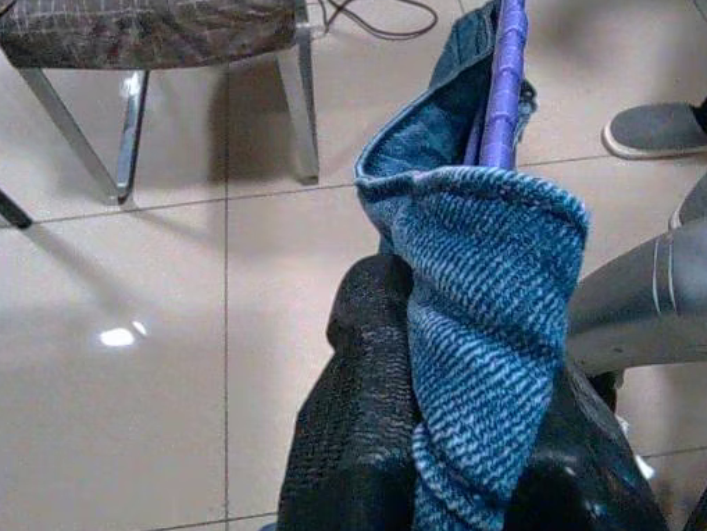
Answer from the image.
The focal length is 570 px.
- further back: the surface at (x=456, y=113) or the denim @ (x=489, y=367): The surface at (x=456, y=113).
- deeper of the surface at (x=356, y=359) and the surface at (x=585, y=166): The surface at (x=585, y=166).
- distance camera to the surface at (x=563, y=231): 54 mm.
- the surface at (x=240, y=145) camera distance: 1140 mm.
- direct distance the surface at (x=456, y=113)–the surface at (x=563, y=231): 74 mm.
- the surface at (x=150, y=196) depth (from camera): 1086 mm.
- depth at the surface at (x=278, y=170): 1109 mm.
